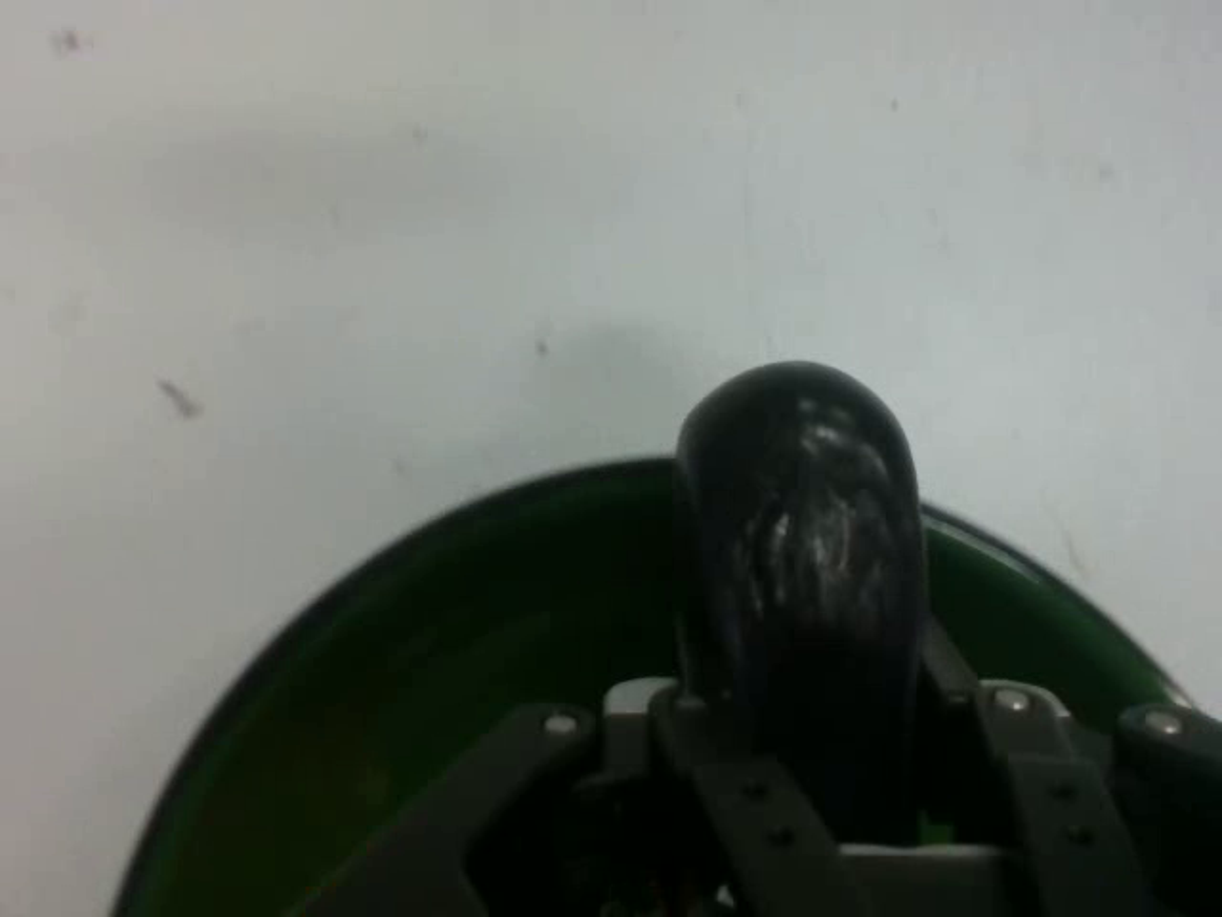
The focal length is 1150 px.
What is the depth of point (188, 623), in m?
0.256
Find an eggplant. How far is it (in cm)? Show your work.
Position in the image: (804, 553)
Edge pixels: (708, 614), (926, 594)
Apparent size = √((926 − 708)² + (614 − 594)²) = 219 px
Real size ≈ 2.9 cm
Depth = focal length × real size / apparent size = 1150 × 2.9 / 219 = 15.2 cm
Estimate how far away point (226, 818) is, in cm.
22.7
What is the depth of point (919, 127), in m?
0.287
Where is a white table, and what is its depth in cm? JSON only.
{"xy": [382, 232], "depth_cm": 27.9}
